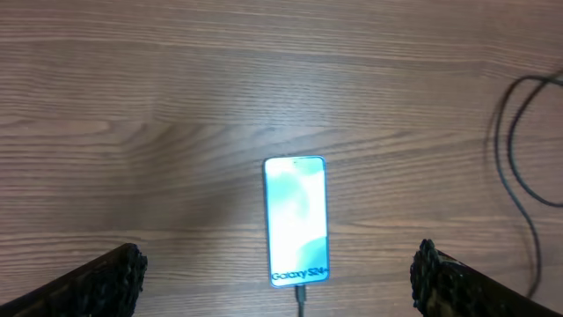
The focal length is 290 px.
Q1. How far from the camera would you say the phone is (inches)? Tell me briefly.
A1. The depth of the phone is 13.7 inches.

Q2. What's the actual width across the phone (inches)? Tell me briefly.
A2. The width across the phone works out to 3.0 inches.

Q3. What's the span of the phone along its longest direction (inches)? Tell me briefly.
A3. The length of the phone is about 6.2 inches.

